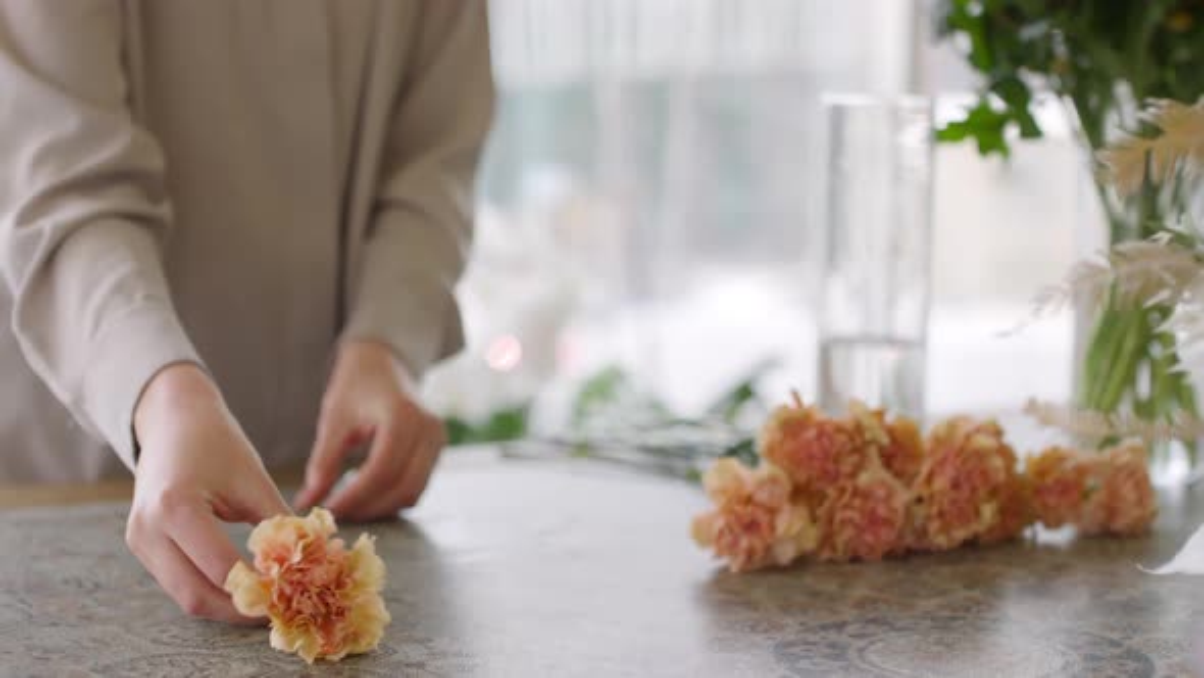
The estimated depth of the peach carnation @ (313, 587) from the camera is 123 cm.
The estimated depth of the row of orange flowers @ (905, 491) from the camera is 148 cm.
The estimated depth of the clear glass cylinder vase @ (876, 250) from the camera is 167 cm.
The estimated depth of point (872, 431) from the camera is 146 cm.
The estimated depth of point (313, 3) from the camera is 167 cm.
The estimated depth of point (1125, 531) from the camera is 157 cm.
In this image, the depth of point (1151, 203) is roughly 168 cm.
The segment joining the clear glass cylinder vase @ (876, 250) and the peach carnation @ (313, 587) has a length of 57 cm.
